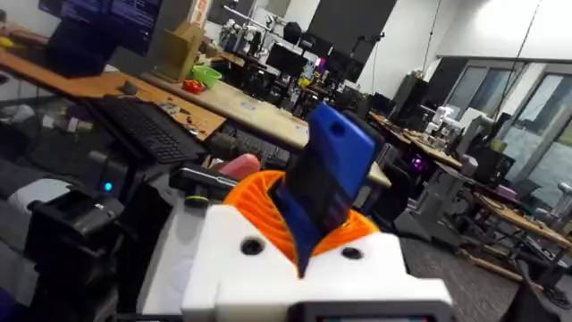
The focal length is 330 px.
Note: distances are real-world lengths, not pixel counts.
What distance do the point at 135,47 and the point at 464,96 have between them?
6219mm

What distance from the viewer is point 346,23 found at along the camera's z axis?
6233 mm

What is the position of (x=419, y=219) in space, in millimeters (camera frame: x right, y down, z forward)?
(1466, 716, 3699)

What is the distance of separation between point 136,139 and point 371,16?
6.26 meters

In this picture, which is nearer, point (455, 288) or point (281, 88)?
point (455, 288)

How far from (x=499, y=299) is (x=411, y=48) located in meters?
5.46

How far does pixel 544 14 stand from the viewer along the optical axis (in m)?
5.37

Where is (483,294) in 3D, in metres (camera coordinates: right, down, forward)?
(1.641, 1.178, 2.774)

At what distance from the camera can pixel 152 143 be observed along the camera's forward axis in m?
0.97

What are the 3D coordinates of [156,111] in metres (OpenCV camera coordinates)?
(-0.501, -0.169, 1.228)

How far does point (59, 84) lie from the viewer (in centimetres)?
134.0

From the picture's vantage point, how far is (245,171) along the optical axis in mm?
1079

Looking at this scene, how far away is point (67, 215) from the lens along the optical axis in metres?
0.32

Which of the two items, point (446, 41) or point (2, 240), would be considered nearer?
point (2, 240)

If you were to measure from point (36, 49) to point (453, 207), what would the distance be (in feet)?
13.86

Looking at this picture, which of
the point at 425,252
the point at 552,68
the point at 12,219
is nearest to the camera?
the point at 12,219

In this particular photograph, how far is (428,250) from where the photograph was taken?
3.15 m

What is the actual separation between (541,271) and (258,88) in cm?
365.0

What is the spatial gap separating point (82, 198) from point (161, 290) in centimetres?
15.8

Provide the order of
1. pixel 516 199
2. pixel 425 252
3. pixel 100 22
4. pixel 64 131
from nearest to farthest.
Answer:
pixel 100 22
pixel 64 131
pixel 425 252
pixel 516 199

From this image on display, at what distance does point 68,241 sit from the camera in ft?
1.03

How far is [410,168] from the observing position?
4.40 meters

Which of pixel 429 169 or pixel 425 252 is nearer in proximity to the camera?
pixel 425 252
